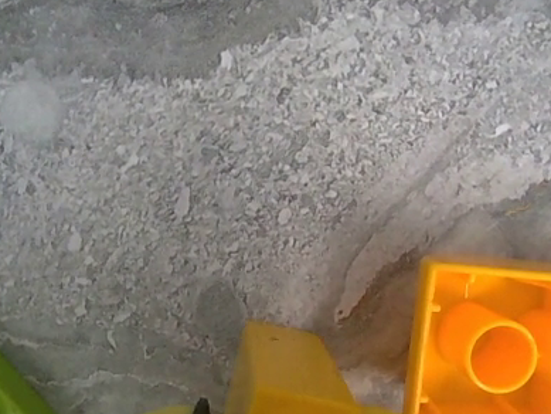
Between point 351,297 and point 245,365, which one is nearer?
point 245,365

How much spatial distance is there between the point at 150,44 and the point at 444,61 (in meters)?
0.059

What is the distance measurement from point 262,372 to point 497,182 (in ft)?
0.216

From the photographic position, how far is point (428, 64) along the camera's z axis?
114 mm

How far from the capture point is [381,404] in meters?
0.117

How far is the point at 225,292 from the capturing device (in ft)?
0.370

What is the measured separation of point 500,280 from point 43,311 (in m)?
0.090

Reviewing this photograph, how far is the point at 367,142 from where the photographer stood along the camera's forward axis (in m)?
0.114

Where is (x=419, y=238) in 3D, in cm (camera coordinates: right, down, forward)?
(3.0, 0.7, 11.6)

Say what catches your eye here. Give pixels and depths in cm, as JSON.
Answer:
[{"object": "small orange lego", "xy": [292, 403], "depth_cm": 7.6}]

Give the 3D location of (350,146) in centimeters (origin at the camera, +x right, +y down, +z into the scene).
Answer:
(1.5, -1.2, 11.4)

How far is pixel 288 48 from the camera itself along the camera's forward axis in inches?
4.40

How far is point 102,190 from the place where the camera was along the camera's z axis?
0.361 feet

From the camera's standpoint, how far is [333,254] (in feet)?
0.375

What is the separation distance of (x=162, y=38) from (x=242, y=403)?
7.0 centimetres

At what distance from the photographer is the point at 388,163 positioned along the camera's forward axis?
0.114 meters
